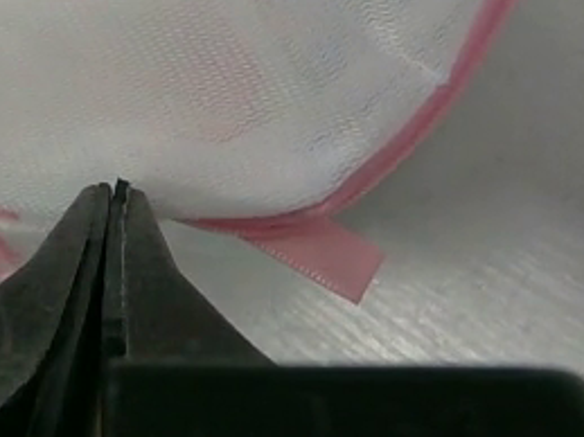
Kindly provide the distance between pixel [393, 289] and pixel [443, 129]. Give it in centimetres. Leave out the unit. 4.6
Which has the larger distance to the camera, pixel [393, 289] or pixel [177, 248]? pixel [177, 248]
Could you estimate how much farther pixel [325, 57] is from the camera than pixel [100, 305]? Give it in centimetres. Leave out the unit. 4.8
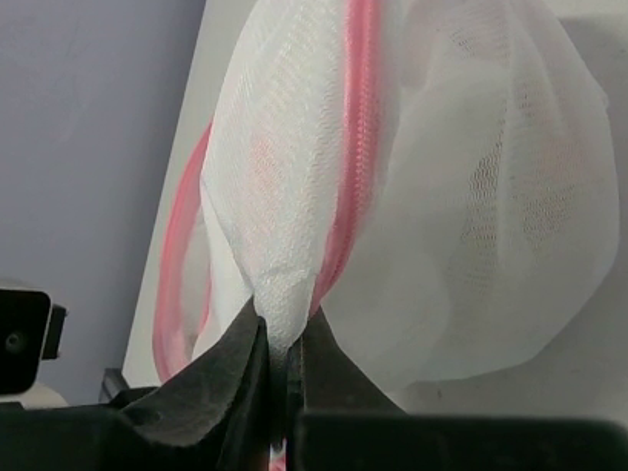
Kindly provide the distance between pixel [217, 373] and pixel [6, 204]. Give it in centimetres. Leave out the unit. 54.8
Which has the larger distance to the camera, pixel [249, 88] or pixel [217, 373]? pixel [249, 88]
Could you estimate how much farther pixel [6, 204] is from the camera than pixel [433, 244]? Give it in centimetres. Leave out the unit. 37.6
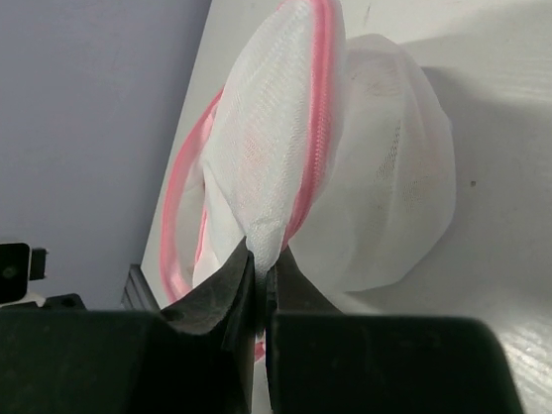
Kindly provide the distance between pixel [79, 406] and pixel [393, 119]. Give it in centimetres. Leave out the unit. 15.9
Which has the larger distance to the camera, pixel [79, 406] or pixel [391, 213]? pixel [391, 213]
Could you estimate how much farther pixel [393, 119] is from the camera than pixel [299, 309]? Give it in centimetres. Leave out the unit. 8.6
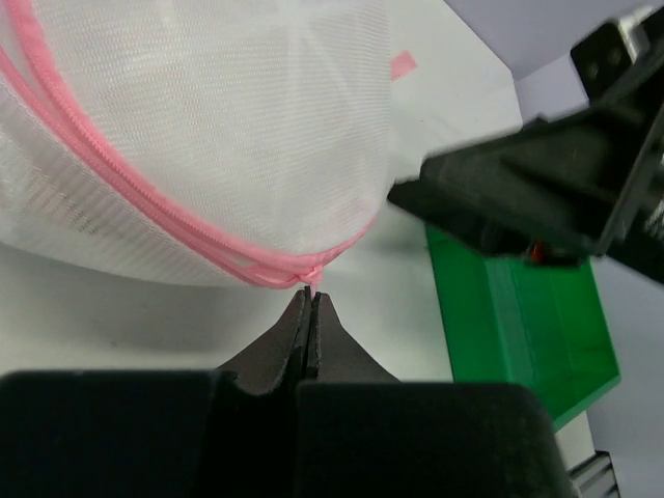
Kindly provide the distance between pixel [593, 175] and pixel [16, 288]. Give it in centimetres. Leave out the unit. 26.0
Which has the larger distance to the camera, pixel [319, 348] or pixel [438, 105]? pixel [438, 105]
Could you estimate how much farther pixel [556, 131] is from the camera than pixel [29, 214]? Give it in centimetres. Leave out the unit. 7.1
